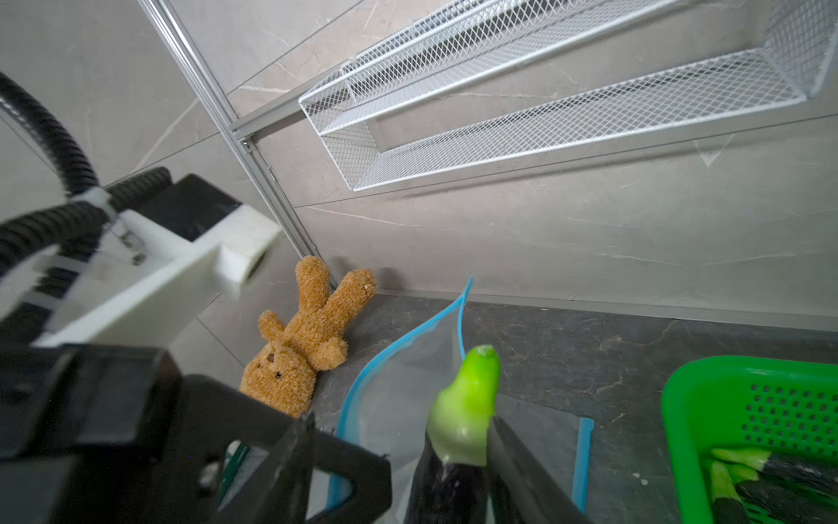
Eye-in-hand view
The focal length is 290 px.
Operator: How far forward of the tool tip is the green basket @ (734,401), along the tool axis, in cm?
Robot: ~12.8 cm
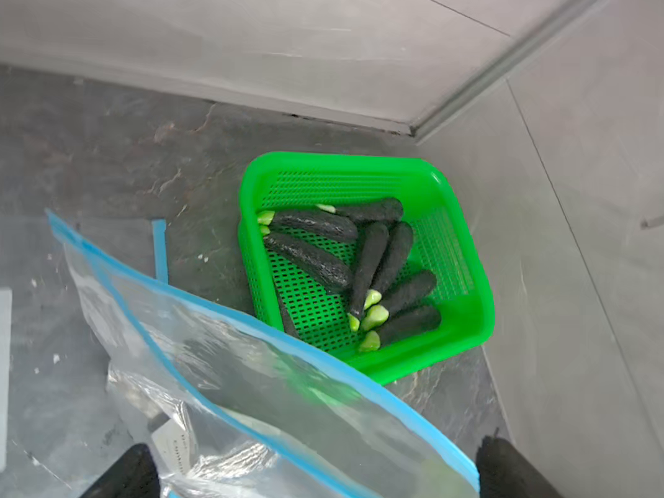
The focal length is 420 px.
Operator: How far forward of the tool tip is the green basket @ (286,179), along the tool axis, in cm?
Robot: ~41.3 cm
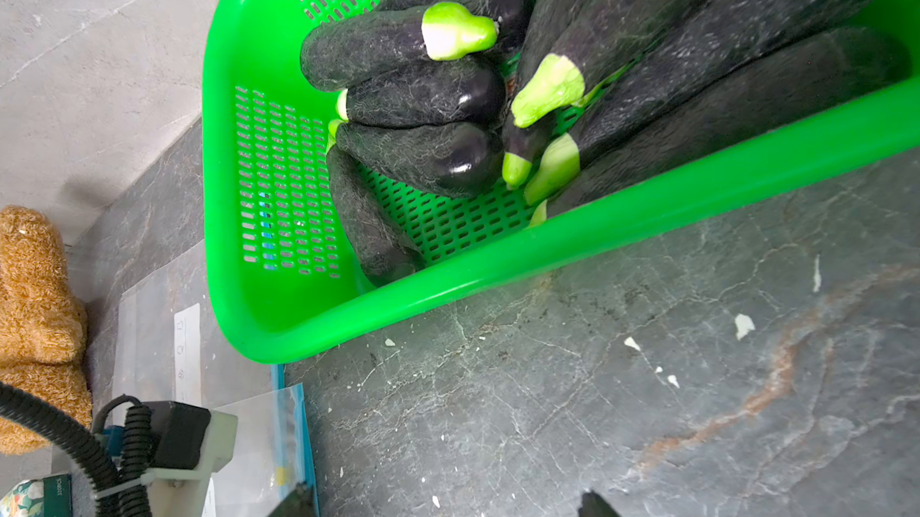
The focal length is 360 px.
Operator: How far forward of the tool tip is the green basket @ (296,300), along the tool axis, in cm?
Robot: ~15.5 cm
